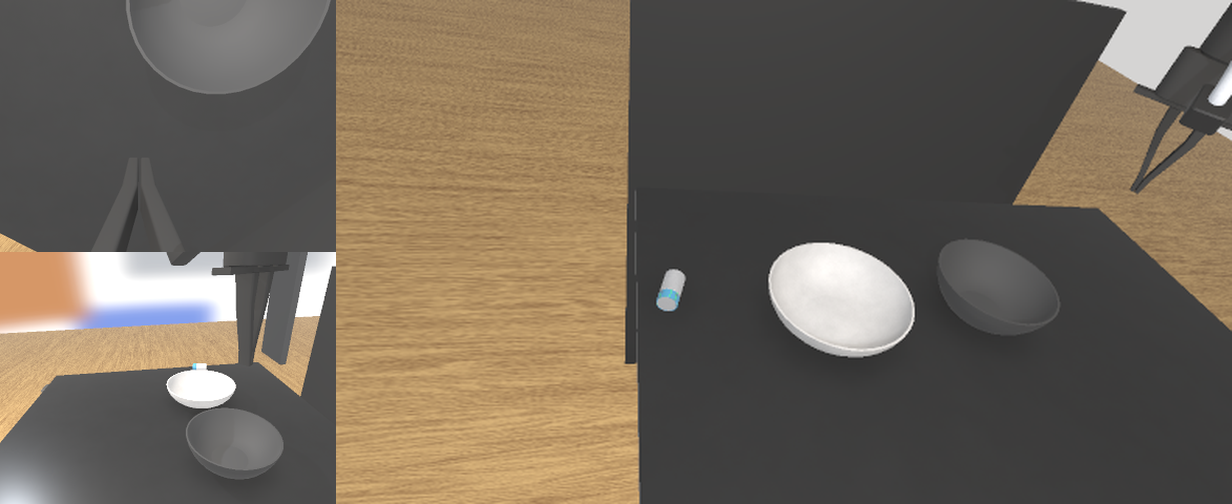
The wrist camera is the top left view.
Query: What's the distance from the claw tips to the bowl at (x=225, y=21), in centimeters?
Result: Measured at the fingertips, my distance to the bowl at (x=225, y=21) is 25.2 centimeters.
